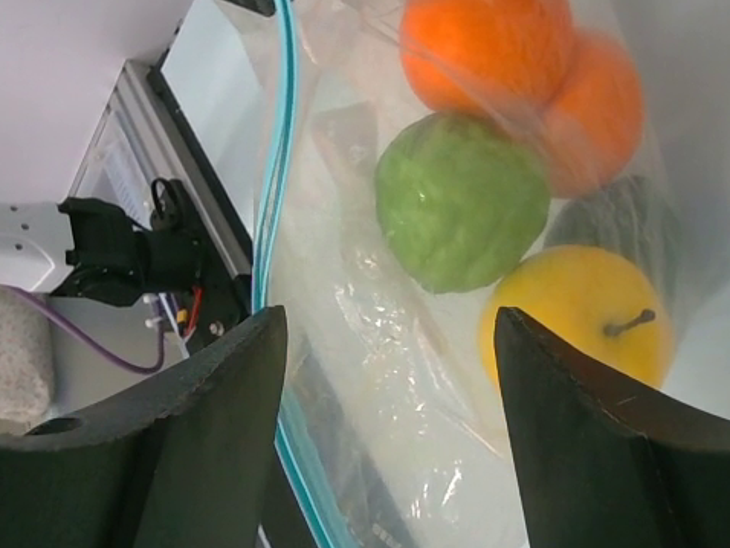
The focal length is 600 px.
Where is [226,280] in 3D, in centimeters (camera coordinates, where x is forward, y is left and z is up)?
(56.5, 12.8, -0.5)

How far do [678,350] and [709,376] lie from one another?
0.019m

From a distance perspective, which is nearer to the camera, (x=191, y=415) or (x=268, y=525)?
(x=191, y=415)

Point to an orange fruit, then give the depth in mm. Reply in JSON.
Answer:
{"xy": [486, 20], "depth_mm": 224}

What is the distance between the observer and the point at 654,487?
0.056 meters

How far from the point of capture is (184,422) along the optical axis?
0.076 meters

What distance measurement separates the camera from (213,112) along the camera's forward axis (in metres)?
0.618

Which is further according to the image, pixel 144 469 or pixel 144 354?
pixel 144 354

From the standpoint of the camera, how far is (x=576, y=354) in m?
0.100

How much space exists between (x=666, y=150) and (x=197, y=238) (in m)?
0.435

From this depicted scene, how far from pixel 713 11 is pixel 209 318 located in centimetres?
47.4

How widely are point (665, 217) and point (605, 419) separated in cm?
26.3

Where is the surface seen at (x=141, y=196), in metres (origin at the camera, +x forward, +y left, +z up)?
(0.692, 0.256, 0.090)

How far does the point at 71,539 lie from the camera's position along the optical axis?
0.188 feet

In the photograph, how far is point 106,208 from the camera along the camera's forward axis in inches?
21.35

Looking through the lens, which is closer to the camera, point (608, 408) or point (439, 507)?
point (608, 408)

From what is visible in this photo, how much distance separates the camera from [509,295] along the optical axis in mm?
253

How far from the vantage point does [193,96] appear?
64.7 cm
